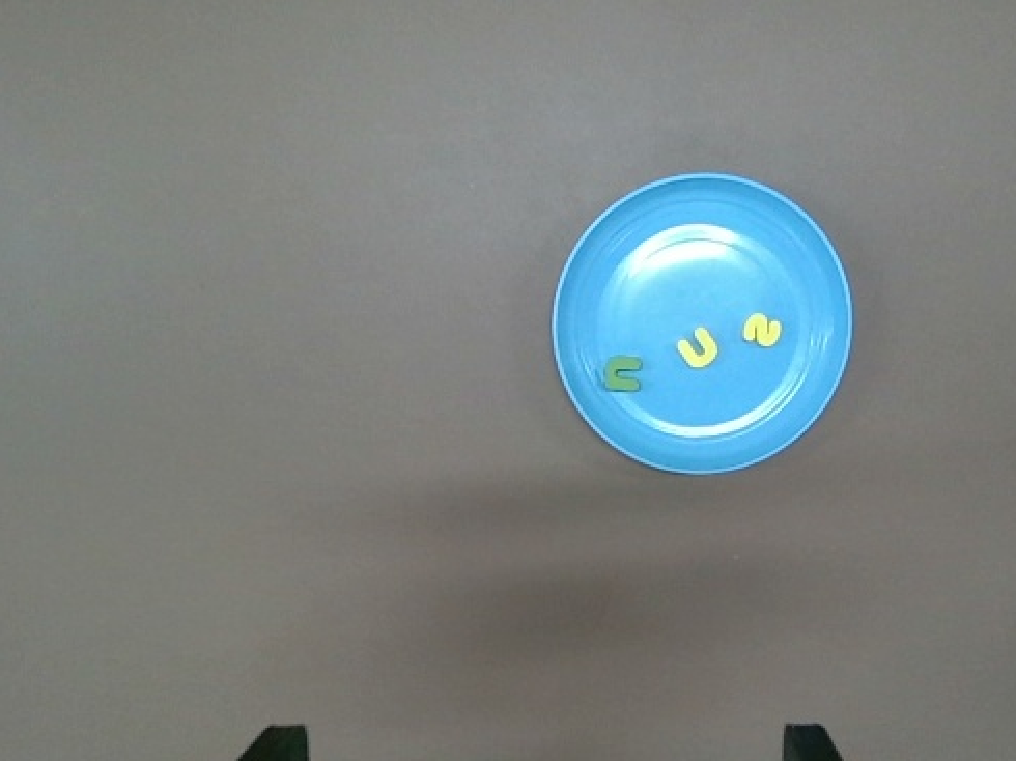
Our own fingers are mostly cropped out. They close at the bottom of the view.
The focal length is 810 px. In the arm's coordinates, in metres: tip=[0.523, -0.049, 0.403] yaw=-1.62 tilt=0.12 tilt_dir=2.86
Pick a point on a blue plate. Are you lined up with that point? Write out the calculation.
Blue plate: at (701, 316)
Spot straight below the gripper: (599, 413)
Error right in the picture ≈ 0.070 m
Error up in the picture ≈ 0.063 m
Picture right, in the arm's axes = (cos(yaw), sin(yaw)) = (cos(-1.62), sin(-1.62)) = (-0.049, -0.999)
Picture up, in the arm's axes = (-sin(yaw), cos(yaw)) = (0.999, -0.049)
Move = error right × picture right + error up × picture up = 0.070 × (-0.049, -0.999) + 0.063 × (0.999, -0.049) = (0.060, -0.073) m
Target = tip + move = (0.523, -0.049) + (0.060, -0.073) = (0.583, -0.122) m
Length of the move = √(0.060² + (-0.073)²) = 0.094 m
Lined up (within 0.02 m)? 0.094 ≥ 0.02, so no
